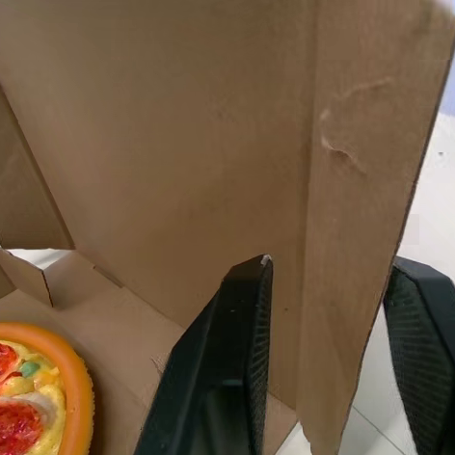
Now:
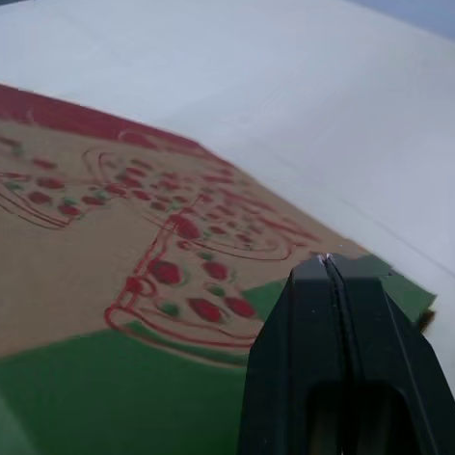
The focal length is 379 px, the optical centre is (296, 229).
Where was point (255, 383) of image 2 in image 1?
on the gripper
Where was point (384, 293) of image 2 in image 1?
on the gripper
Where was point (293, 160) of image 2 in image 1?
hidden
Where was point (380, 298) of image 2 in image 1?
on the gripper
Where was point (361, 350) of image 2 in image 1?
on the gripper
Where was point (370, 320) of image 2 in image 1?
on the gripper
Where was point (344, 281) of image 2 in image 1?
on the gripper
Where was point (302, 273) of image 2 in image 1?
on the gripper
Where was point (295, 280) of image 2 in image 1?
on the gripper
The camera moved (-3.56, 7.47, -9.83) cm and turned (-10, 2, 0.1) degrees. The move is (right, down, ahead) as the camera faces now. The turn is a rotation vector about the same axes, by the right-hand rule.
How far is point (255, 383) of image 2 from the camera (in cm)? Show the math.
Match in image 1: it moves with the camera, so can't triangulate
Estimated depth ~ 6.2 cm
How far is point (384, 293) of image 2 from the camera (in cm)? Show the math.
Match in image 1: it moves with the camera, so can't triangulate
Estimated depth ~ 7.5 cm
